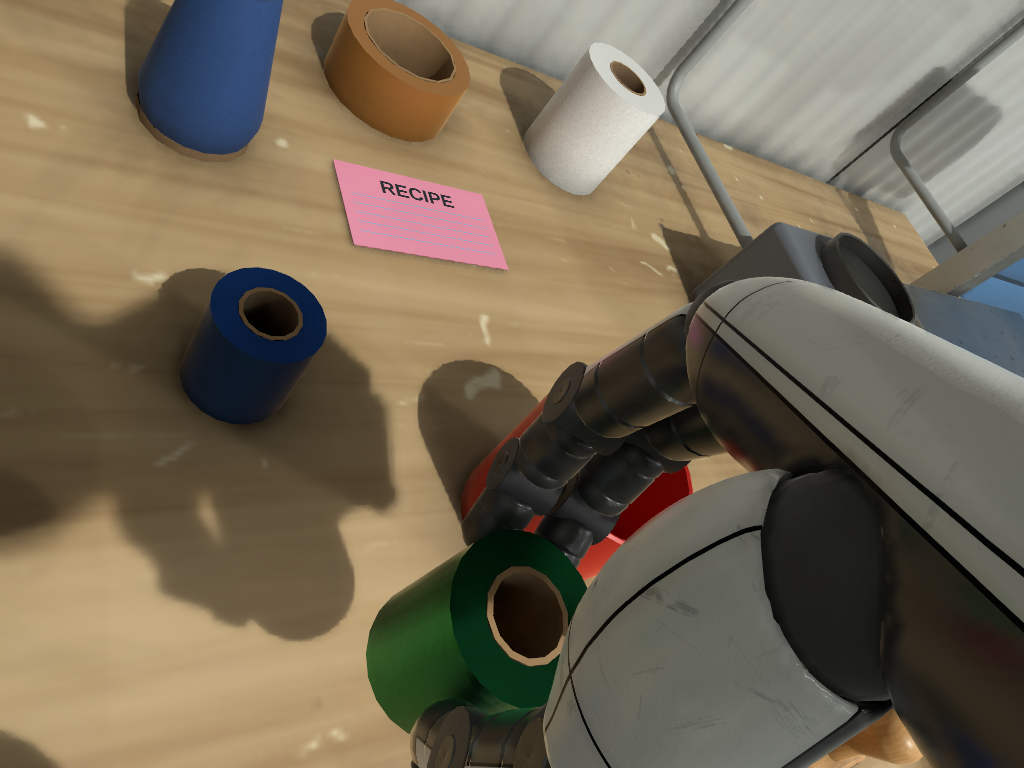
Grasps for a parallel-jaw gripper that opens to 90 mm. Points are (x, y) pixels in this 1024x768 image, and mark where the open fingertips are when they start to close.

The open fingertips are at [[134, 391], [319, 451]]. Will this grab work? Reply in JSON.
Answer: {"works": false, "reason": "slips"}

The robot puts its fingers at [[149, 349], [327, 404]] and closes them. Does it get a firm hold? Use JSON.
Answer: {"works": true}

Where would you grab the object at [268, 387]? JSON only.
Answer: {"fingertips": [[176, 311], [321, 383]]}

